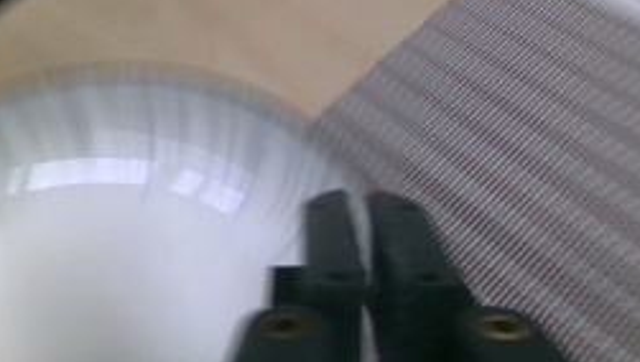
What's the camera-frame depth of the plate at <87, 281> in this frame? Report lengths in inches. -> I'd say 6.4 inches.
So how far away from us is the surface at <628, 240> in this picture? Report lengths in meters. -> Approximately 0.153 meters.
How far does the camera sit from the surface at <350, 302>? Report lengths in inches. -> Looks like 3.0 inches.
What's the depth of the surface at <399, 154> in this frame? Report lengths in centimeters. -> Approximately 18.0 centimeters.
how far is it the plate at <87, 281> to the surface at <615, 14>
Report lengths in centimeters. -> Around 19.5 centimeters, point to point.
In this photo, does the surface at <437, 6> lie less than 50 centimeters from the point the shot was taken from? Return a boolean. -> true
